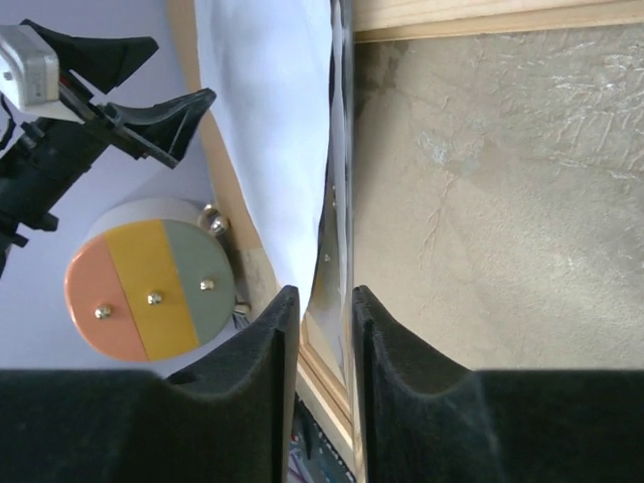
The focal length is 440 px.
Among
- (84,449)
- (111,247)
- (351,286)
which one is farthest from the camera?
(111,247)

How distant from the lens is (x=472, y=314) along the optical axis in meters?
0.208

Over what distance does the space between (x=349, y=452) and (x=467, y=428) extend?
17.61 inches

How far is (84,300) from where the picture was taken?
0.624 metres

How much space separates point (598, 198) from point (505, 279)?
0.182 feet

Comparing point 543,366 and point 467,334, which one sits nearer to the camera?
point 543,366

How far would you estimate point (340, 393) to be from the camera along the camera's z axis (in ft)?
1.344

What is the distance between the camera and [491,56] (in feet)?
0.521

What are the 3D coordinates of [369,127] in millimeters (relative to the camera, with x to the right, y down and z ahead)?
(27, -64, 247)

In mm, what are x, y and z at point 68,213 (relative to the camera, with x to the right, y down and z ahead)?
(-418, -46, 726)

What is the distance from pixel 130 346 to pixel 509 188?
64.3 cm

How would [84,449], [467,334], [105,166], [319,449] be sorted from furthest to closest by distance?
[105,166] > [319,449] > [467,334] > [84,449]

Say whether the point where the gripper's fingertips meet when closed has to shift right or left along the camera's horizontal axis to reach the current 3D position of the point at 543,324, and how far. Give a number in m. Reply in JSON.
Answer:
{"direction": "right", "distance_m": 0.086}

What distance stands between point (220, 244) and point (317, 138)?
1.430 ft

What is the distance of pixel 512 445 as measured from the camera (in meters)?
0.032

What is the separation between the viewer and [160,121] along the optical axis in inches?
15.54

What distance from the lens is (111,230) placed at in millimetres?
613

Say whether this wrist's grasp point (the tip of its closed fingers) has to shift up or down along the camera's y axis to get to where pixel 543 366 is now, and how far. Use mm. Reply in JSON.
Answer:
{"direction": "down", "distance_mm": 33}

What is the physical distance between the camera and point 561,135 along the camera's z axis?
0.464 ft

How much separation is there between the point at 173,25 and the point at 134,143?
0.400 meters

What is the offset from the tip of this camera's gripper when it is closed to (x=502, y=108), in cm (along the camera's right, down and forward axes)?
(6.6, -6.7, 1.1)

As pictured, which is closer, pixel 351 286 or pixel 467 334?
pixel 467 334

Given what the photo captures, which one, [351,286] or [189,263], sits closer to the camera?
[351,286]

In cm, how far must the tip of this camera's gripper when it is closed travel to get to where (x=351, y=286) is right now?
17.9

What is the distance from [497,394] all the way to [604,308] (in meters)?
0.136

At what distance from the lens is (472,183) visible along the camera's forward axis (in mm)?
185

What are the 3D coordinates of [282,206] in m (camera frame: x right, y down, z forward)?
(-0.035, -0.031, 0.393)
